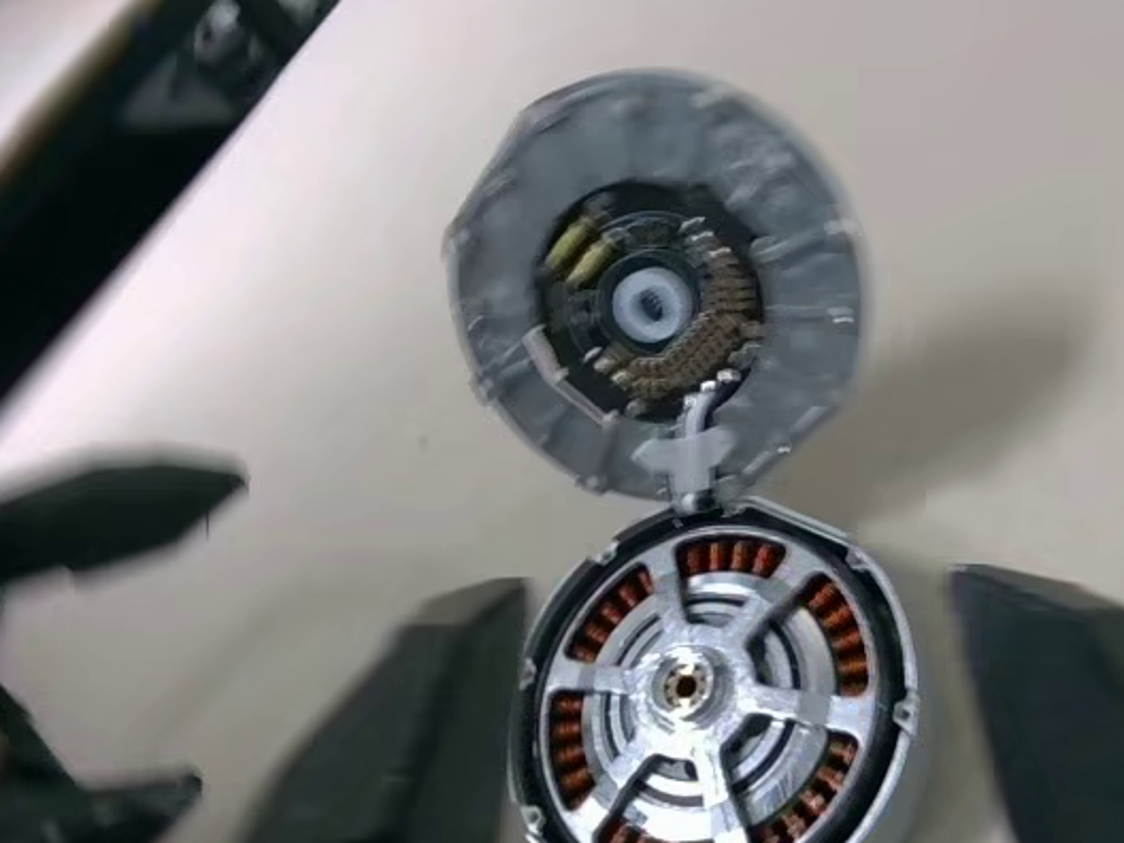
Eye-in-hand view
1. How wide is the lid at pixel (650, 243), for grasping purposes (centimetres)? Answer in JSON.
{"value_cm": 8.6}
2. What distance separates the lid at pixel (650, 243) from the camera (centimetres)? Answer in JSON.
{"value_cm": 17.3}
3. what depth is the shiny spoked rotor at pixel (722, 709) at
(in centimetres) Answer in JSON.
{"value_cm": 17.4}
